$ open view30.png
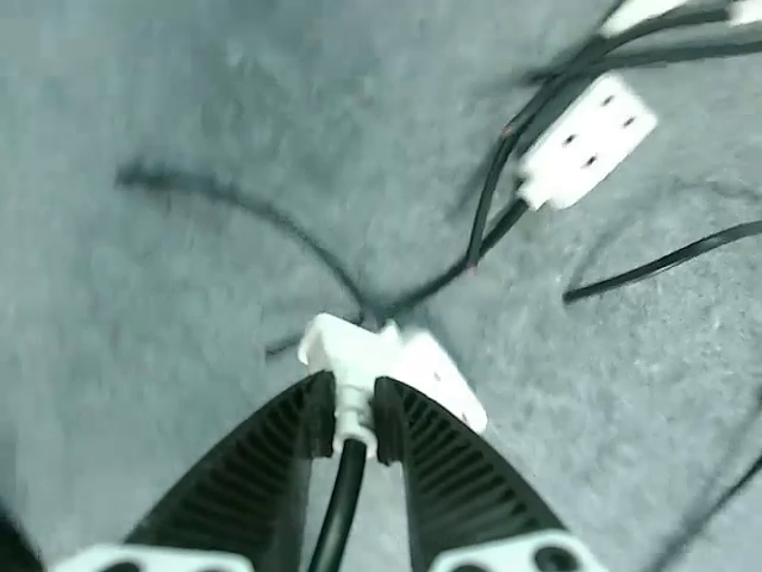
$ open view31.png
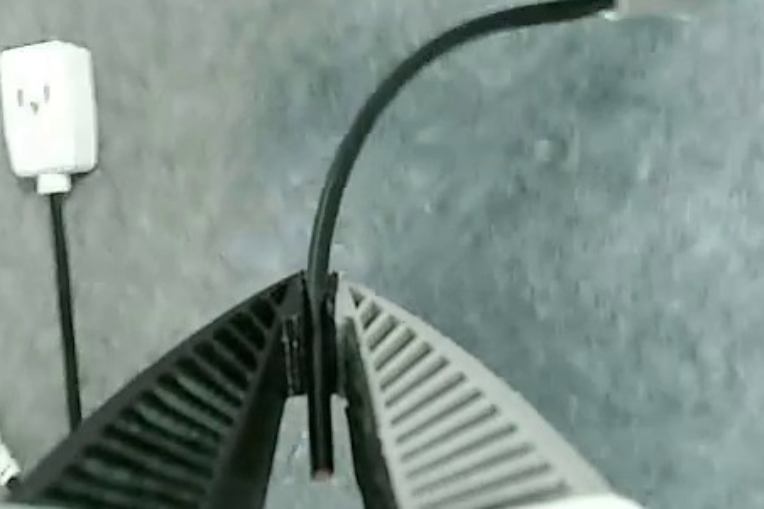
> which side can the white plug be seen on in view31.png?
left
